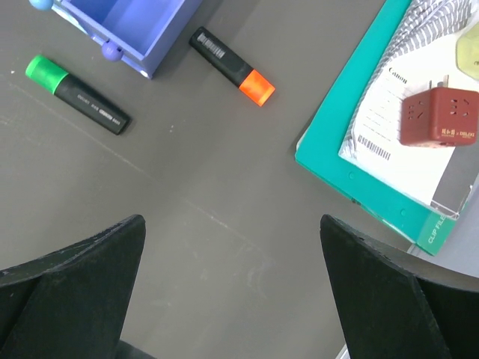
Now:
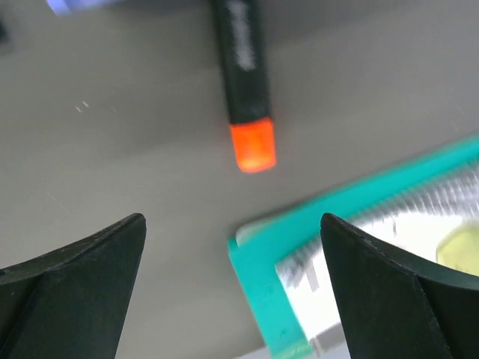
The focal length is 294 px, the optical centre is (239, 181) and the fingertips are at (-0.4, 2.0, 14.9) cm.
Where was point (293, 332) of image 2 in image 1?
[410, 208]
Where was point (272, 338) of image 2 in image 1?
[397, 222]
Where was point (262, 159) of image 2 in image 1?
[267, 91]
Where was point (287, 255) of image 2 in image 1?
[342, 141]
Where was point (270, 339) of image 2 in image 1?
[396, 223]
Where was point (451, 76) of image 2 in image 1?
out of view
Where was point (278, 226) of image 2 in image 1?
[317, 122]
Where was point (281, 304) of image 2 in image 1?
[371, 183]
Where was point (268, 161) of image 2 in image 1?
[271, 90]
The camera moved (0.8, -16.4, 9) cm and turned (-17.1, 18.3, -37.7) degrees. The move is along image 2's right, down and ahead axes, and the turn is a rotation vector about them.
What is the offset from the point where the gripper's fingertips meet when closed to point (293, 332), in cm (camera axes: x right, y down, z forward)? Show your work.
In image 1: (410, 208)
Lens distortion: small
Without the rotation = (410, 208) rotated by (17.1, -18.3, 37.7) degrees = (286, 186)
Shift in y = 186 - 332 = -146 px
Pixels from centre = 186 - 181 = 5 px
Depth = (focal length * move down - pixels from centre * move ahead) / shift = (294 * (-16.4) - 5 * 9) / (-146) = (-4821.6 - 45) / (-146) = -4866.6 / (-146) = 33.3 cm
Right of the camera = (x - centre x) * depth / focal length = (293 - 239) * 33.3 / 294 = 6.1 cm
Down from the camera = (y - centre y) * depth / focal length = (332 - 181) * 33.3 / 294 = 17.1 cm
From the fingertips = (right, down, depth) - fingertips = (6.1, 17.1, 33.3) - (-0.4, 2.0, 14.9) = (6.5, 15.1, 18.4) cm
Between the fingers? no
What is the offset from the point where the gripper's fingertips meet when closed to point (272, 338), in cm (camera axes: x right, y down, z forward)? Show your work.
In image 1: (397, 222)
Lens distortion: small
Without the rotation = (397, 222) rotated by (17.1, -18.3, 37.7) degrees = (270, 189)
Shift in y = 189 - 338 = -149 px
Pixels from centre = 189 - 181 = 8 px
Depth = (focal length * move down - pixels from centre * move ahead) / shift = (294 * (-16.4) - 8 * 9) / (-149) = (-4821.6 - 72) / (-149) = -4893.6 / (-149) = 32.8 cm
Right of the camera = (x - centre x) * depth / focal length = (272 - 239) * 32.8 / 294 = 3.7 cm
Down from the camera = (y - centre y) * depth / focal length = (338 - 181) * 32.8 / 294 = 17.5 cm
From the fingertips = (right, down, depth) - fingertips = (3.7, 17.5, 32.8) - (-0.4, 2.0, 14.9) = (4.1, 15.5, 17.9) cm
Between the fingers? no
